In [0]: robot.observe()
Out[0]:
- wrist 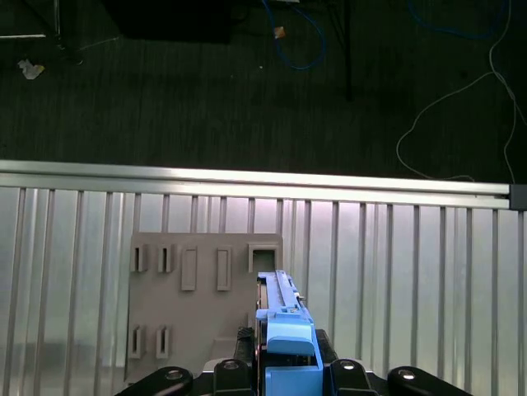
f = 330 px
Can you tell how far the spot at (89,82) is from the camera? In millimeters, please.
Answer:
Roughly 1273 millimetres.
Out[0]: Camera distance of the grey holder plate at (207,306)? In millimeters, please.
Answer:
Roughly 438 millimetres.
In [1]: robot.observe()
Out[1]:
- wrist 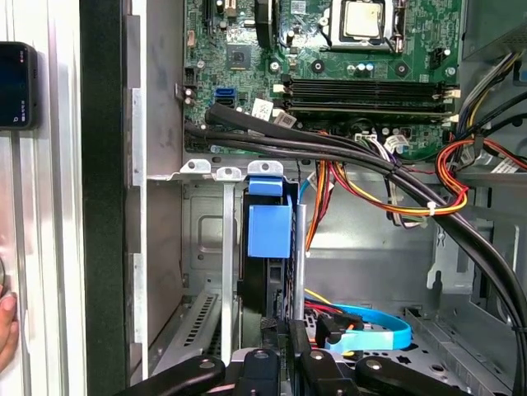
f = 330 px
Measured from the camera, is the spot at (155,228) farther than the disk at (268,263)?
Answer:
Yes.
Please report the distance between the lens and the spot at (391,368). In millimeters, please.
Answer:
Roughly 103 millimetres.
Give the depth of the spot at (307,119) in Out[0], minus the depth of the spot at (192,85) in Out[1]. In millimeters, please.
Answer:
1019 millimetres.
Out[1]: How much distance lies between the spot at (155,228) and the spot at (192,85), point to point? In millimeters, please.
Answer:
Roughly 131 millimetres.
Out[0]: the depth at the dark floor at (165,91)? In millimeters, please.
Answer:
Roughly 1283 millimetres.
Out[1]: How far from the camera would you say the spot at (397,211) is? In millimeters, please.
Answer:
Roughly 221 millimetres.
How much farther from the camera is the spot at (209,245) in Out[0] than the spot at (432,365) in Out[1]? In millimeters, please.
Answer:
211 millimetres.
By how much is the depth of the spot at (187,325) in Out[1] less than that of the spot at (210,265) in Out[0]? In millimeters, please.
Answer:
198 millimetres.
